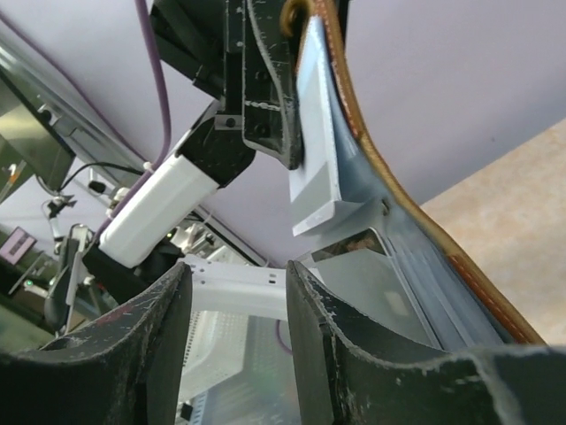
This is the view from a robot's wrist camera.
Operator: How much distance separates the camera from point (x=480, y=88)? In inches, please. Leave out the unit.
Robot: 24.7
Operator: Does point (x=523, y=222) lie farther from the camera than point (x=110, y=226)? True or false?
Robot: true
Operator: Distance, point (x=500, y=133) to point (x=523, y=222)? In inches, please. Leave out the unit.
Robot: 8.0
Operator: From the camera's point of view, is point (x=545, y=247) more than 40 inches away? True or false?
Robot: false
Operator: How long would a straight line from point (x=137, y=263) to point (x=110, y=226) be? In inches, please. Leave out the unit.
Robot: 2.2
Operator: closer to camera: point (x=137, y=263) or point (x=59, y=94)?
Robot: point (x=137, y=263)
